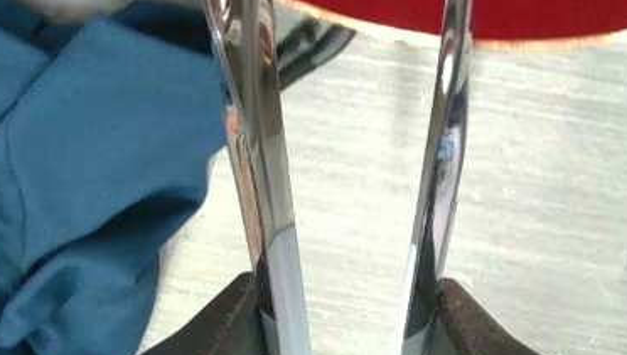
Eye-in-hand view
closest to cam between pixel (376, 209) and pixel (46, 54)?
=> Pixel (46, 54).
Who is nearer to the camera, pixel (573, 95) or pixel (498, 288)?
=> Pixel (573, 95).
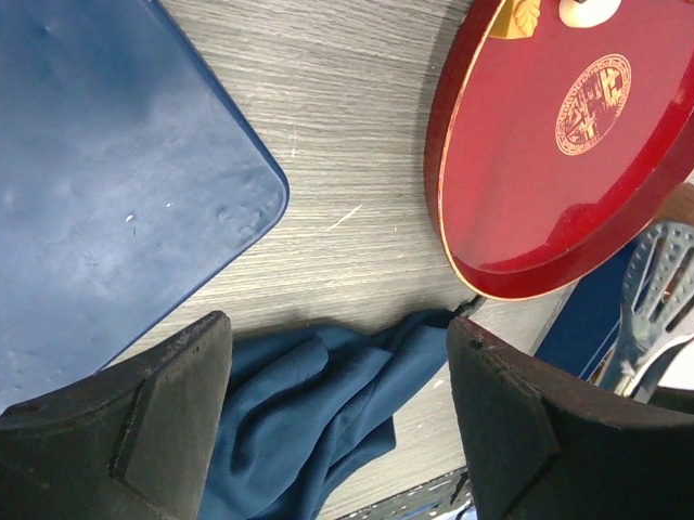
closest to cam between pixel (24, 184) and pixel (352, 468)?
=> Pixel (24, 184).
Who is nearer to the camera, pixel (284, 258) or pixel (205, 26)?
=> Pixel (205, 26).
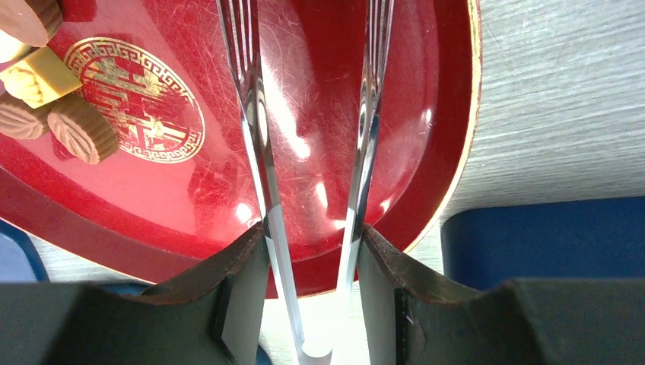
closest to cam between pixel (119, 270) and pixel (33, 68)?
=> Pixel (33, 68).
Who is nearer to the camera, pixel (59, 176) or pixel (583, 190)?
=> Pixel (583, 190).
